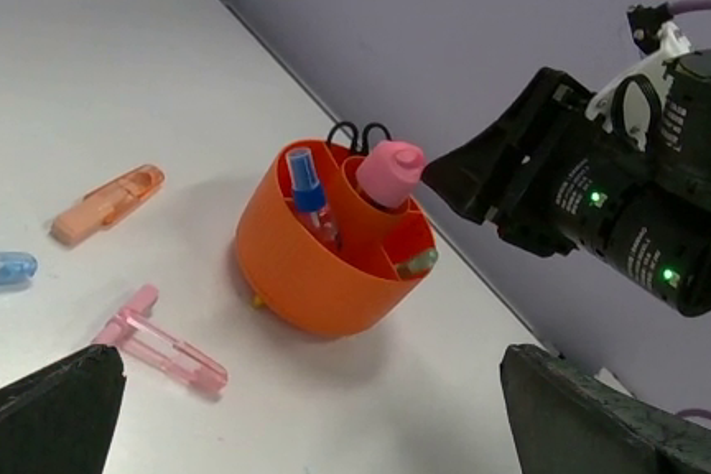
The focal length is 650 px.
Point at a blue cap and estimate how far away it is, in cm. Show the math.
Position in the image: (310, 199)
Edge pixels: (299, 148), (311, 211)
Size in the image = √((311 - 299)² + (211 - 148)²) = 64 px
Actual size ≈ 4.3 cm
Depth = focal length · actual size / size in the image = 650 · 4.3 / 64 = 43.7 cm
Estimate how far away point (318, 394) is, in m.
0.487
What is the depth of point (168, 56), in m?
0.663
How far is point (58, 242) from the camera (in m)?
0.443
